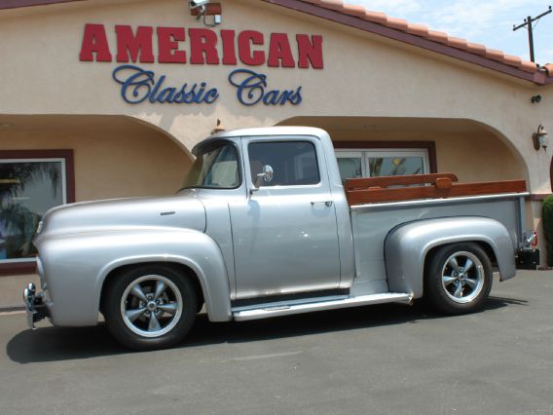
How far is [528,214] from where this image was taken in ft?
35.7

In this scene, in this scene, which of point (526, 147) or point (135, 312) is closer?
point (135, 312)

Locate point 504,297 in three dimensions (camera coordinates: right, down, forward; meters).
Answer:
(2.93, 1.15, 7.56)

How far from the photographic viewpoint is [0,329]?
7092 millimetres

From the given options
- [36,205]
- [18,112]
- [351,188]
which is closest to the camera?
[351,188]

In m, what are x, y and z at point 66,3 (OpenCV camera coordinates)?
(-2.89, -2.81, 8.17)

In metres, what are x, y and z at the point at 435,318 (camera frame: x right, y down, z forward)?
(1.73, 1.20, 6.42)

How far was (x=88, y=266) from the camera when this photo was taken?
514cm

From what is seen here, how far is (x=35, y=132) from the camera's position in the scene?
965 cm

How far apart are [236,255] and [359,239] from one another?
4.50ft

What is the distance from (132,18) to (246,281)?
4.85 m

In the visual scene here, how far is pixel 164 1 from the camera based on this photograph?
8.75 metres

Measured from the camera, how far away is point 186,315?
5.49m

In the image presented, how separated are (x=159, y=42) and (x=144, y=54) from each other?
0.94 ft

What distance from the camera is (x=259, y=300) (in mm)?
5790

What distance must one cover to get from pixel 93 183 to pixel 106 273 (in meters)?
5.09

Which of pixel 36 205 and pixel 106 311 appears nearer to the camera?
pixel 106 311

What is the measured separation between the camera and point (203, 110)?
346 inches

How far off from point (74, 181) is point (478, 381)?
7557 millimetres

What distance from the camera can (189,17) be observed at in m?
8.85

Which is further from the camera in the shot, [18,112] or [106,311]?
[18,112]

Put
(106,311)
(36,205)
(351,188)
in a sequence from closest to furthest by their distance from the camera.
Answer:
(106,311) → (351,188) → (36,205)

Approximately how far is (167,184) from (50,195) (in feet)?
6.34
